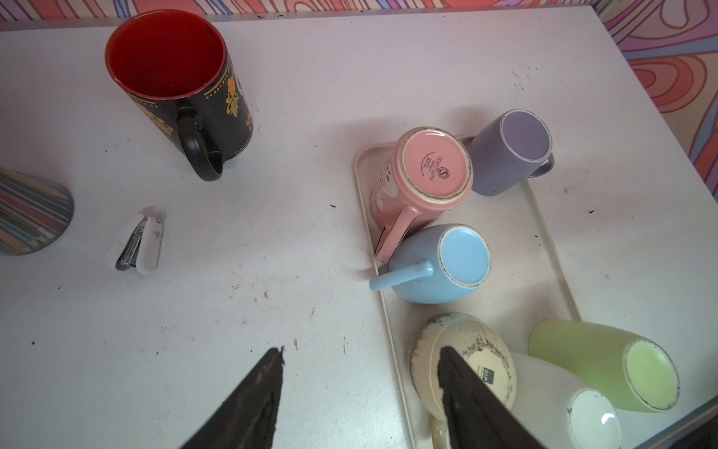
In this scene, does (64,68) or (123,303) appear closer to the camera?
(123,303)

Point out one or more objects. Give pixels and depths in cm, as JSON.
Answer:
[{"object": "tray", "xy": [516, 253], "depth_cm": 36.6}, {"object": "white mug", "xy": [594, 415], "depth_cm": 21.7}]

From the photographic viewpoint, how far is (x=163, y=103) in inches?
9.02

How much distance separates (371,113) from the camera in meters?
0.395

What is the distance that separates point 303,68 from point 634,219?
59.5 cm

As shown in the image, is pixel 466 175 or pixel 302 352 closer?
pixel 466 175

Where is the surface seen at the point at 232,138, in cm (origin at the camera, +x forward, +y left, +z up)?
(31.0, 15.9, 9.6)

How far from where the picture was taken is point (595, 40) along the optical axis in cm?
54.6

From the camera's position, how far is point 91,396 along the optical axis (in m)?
0.248

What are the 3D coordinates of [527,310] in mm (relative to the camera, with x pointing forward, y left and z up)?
(344, -229, -115)

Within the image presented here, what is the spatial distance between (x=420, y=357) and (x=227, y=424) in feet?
0.738

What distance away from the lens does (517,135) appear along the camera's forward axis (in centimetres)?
31.8

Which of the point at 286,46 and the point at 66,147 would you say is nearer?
the point at 66,147

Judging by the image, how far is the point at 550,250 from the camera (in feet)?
1.230

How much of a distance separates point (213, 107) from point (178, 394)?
0.914 feet

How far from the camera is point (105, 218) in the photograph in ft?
0.963

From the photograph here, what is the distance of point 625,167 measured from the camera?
45.2cm

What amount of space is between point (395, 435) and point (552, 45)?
70.7cm
